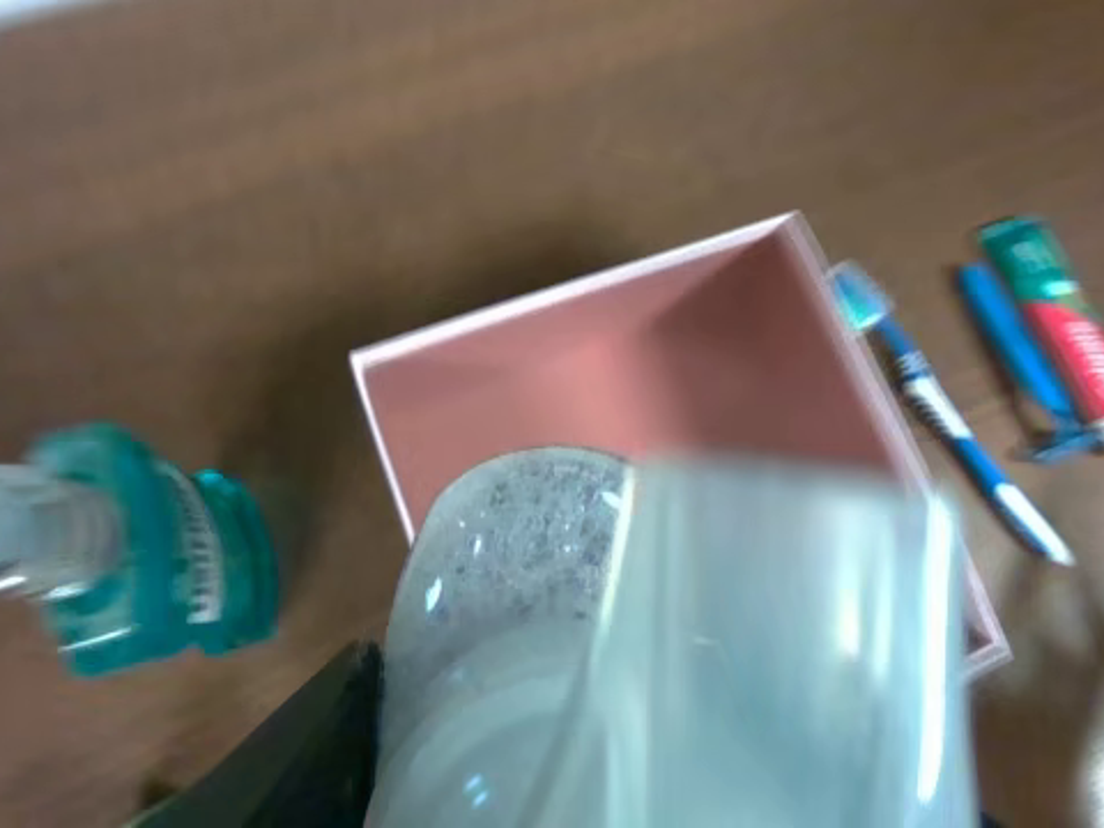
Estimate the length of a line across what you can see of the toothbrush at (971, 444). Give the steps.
Real size ≈ 19.3 cm
Edges: (836, 269), (1064, 564)
Size in the image = √((1064 - 836)² + (564 - 269)²) = 373 px
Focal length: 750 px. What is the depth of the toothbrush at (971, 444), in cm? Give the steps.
Depth = focal length × real size / size in the image = 750 × 19.3 / 373 = 38.8 cm
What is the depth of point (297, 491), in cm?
36.2
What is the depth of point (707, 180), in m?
0.427
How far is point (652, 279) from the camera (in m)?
0.319
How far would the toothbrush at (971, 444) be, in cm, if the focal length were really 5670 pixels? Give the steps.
Depth = focal length × real size / size in the image = 5670 × 19.3 / 373 = 293.4 cm
